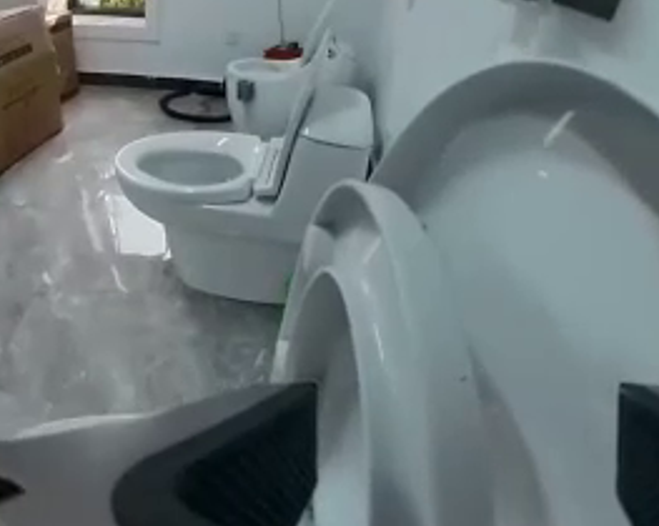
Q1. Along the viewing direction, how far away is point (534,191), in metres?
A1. approximately 0.161 m

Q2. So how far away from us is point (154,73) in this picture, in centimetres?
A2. approximately 253.3 cm

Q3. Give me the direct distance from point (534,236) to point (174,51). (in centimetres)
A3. approximately 292.7 cm

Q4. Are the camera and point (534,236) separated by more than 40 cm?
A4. nope

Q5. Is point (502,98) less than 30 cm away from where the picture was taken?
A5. yep

